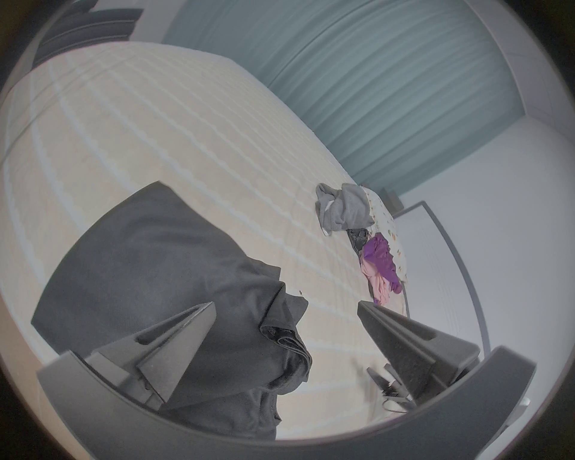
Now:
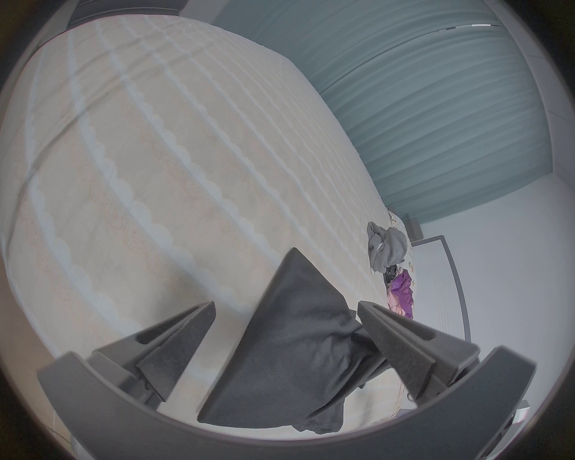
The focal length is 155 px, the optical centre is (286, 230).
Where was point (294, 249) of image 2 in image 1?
[157, 183]
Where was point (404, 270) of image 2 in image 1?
[377, 234]
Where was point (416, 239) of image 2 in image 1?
[397, 210]
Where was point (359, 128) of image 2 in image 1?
[314, 111]
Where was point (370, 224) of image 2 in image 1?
[320, 185]
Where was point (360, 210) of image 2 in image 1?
[303, 171]
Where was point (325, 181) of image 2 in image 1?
[238, 138]
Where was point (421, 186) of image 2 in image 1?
[390, 156]
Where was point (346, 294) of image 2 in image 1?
[265, 247]
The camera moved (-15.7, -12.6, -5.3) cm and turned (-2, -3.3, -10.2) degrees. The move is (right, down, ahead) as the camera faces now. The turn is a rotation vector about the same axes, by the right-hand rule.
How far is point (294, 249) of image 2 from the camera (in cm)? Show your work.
In image 1: (157, 183)
Lens distortion: too large to triangulate
Depth ≈ 22.3 cm
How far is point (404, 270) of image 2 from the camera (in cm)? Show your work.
In image 1: (377, 234)
Lens distortion: too large to triangulate
Depth ≈ 60.0 cm
